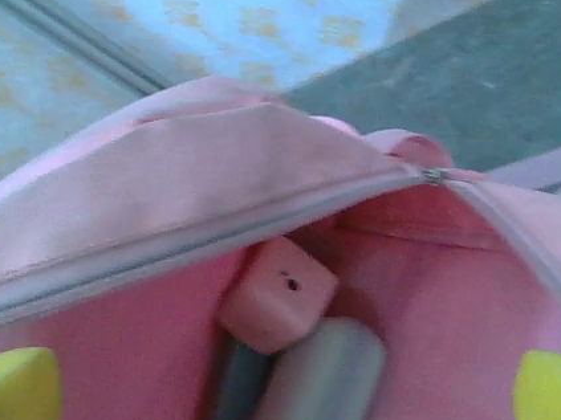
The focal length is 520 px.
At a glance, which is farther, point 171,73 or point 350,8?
point 171,73

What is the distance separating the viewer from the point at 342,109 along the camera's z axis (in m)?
0.56

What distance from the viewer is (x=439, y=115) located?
1.472 feet

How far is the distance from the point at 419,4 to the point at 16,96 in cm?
47.4

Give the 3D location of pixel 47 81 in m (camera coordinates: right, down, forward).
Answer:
(-0.293, -0.161, 0.642)

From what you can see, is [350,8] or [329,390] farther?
[350,8]

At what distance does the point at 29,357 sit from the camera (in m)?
0.09

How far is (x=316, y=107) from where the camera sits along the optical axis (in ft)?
1.96

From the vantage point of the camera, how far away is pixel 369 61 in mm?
562

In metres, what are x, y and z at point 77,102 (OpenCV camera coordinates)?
(-0.263, -0.139, 0.665)

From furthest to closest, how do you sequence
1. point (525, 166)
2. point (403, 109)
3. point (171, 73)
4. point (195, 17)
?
1. point (171, 73)
2. point (195, 17)
3. point (403, 109)
4. point (525, 166)

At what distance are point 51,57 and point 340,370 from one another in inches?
21.59

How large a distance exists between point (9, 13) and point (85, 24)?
0.285 ft

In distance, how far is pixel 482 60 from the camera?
440 millimetres

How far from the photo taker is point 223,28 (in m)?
0.61

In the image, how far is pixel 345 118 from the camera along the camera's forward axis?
1.800 feet

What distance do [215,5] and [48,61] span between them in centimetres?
23.5
